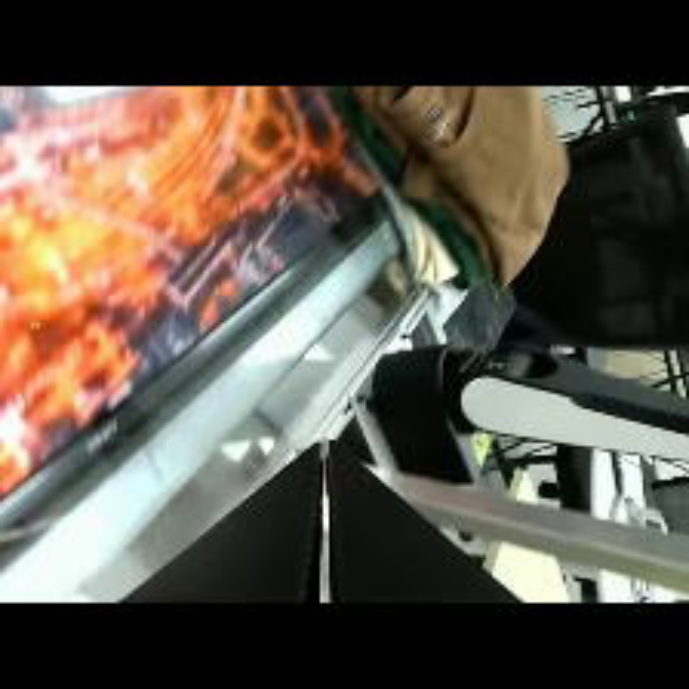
The nearer to the camera, of the spot at pixel (392,346) and the spot at pixel (139,223), is the spot at pixel (139,223).
The camera is separated from the spot at pixel (90,161) by 47.3 cm.
Seen from the camera, the spot at pixel (189,465) lies at a depth of 50.9 cm.
Relative to the camera, the spot at pixel (124,250) sits at a depth of 48.8 cm.
As the crow flies, the spot at pixel (23,416) to the spot at pixel (189,465) is 13.2 cm.
The range from the camera to the spot at pixel (99,456) is 44.8 cm.
The image puts the spot at pixel (23,416) at a depth of 40.7 cm.
